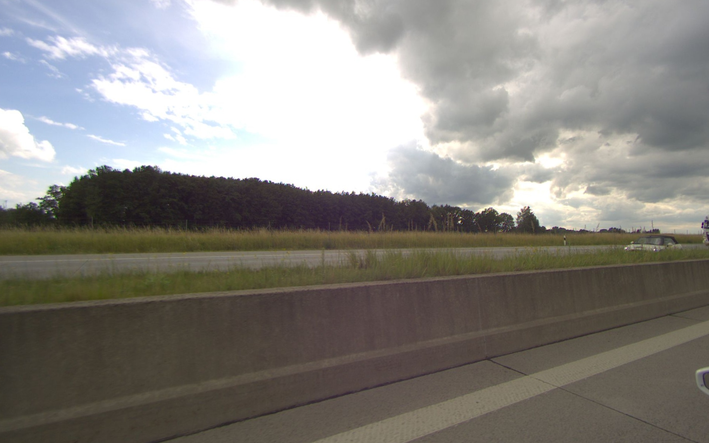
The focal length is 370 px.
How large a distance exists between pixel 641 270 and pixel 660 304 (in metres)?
0.77

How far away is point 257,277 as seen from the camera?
3.71 meters

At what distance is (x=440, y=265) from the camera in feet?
14.9

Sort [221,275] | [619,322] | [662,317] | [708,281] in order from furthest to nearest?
[708,281], [662,317], [619,322], [221,275]

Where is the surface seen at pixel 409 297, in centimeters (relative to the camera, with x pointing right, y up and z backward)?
(57, -76, -381)

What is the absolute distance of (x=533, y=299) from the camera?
485cm

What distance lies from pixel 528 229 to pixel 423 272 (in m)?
42.9

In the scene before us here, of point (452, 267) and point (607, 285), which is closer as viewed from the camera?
point (452, 267)

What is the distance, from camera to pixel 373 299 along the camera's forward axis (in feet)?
11.7

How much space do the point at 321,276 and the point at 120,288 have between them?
1831 millimetres

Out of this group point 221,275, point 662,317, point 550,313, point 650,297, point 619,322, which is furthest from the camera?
point 650,297

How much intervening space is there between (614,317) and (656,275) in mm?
1960

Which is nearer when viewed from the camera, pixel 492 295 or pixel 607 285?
pixel 492 295

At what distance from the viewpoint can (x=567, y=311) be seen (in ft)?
17.0

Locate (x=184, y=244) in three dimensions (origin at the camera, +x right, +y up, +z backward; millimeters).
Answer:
(-10427, -1322, -22596)

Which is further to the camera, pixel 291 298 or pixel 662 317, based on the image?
pixel 662 317

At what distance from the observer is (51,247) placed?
1920cm

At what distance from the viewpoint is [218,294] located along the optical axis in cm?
287

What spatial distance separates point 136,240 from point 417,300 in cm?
2217

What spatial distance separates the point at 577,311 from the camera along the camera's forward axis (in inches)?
209

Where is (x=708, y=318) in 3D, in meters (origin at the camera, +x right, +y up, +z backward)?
(6.04, -1.59, -6.22)

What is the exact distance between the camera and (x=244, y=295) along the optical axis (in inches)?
116

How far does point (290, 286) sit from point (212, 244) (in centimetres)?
2180
